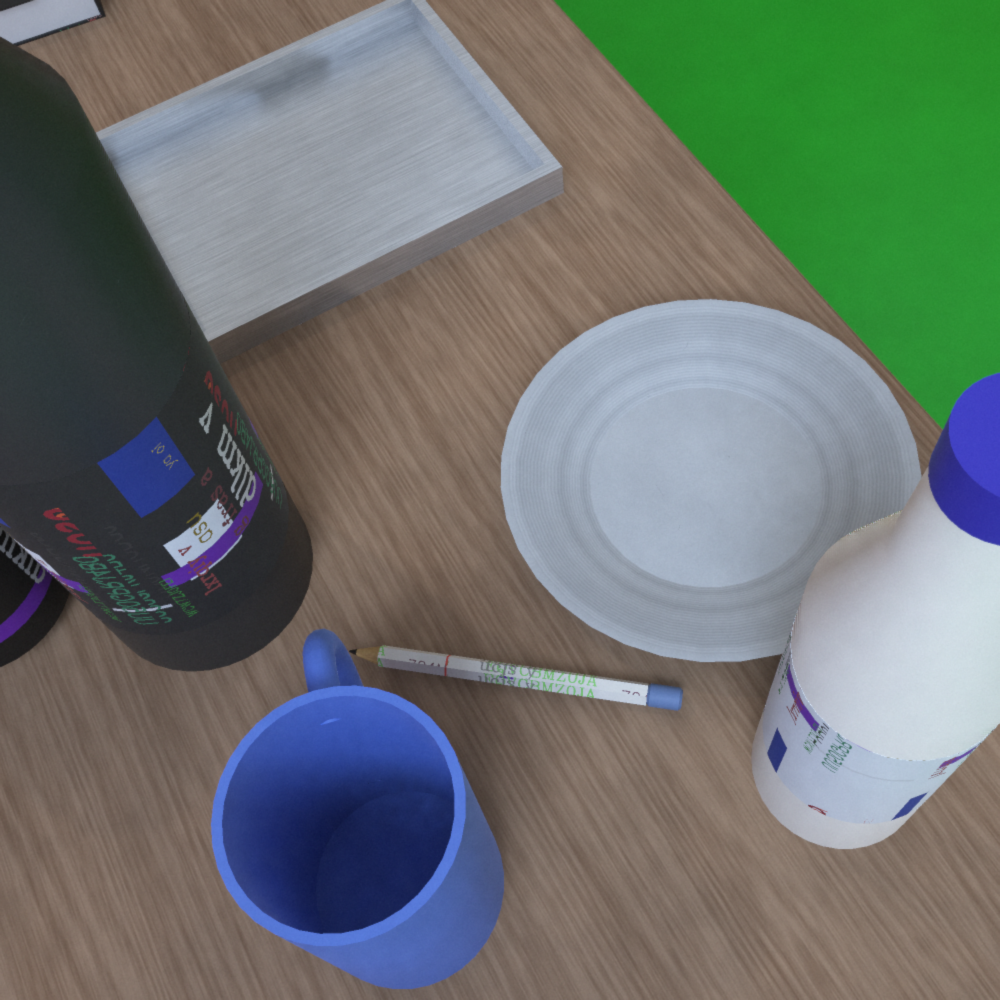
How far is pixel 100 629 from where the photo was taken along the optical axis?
1.560ft

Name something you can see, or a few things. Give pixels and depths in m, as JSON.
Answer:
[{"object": "pencil", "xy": [524, 676], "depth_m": 0.441}, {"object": "tray", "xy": [326, 171], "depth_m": 0.578}]

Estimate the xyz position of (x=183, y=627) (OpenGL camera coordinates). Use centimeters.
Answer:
(-11.5, -4.6, -42.4)

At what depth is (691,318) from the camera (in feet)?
1.642

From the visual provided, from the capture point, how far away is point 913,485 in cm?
45.2

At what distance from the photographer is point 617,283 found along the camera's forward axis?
0.533 meters

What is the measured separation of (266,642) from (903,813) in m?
0.244

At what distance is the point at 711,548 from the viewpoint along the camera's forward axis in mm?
463

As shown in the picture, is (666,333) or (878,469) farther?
(666,333)

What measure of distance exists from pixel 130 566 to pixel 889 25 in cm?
135.5

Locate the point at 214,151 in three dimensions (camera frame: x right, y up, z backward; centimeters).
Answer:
(-14.5, 17.7, -59.2)

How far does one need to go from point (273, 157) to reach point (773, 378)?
276mm

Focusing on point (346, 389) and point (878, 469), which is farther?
point (346, 389)

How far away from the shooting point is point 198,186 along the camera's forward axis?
1.909ft

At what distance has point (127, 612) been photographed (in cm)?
40.9

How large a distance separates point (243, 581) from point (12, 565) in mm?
90

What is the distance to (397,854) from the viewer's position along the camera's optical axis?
1.372 ft

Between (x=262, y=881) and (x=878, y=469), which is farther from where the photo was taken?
(x=878, y=469)
